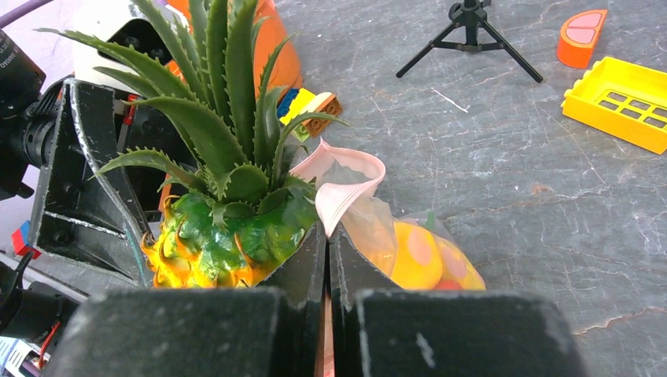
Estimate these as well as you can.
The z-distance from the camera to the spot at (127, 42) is 210 millimeters.
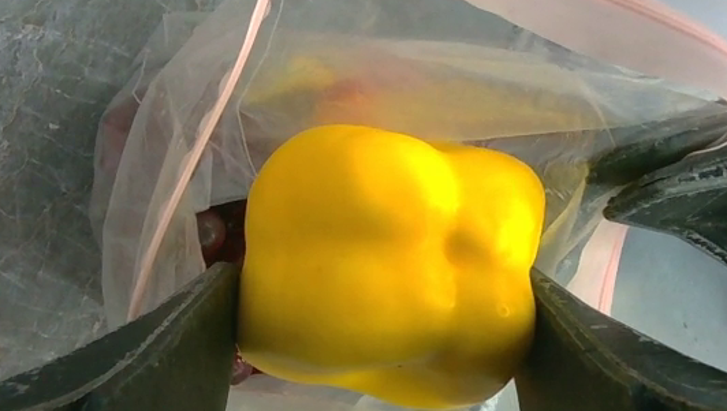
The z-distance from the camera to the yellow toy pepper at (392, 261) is 110 millimeters.
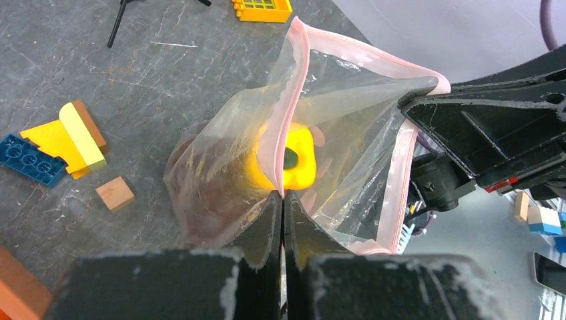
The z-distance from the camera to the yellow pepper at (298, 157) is 225 millimeters.
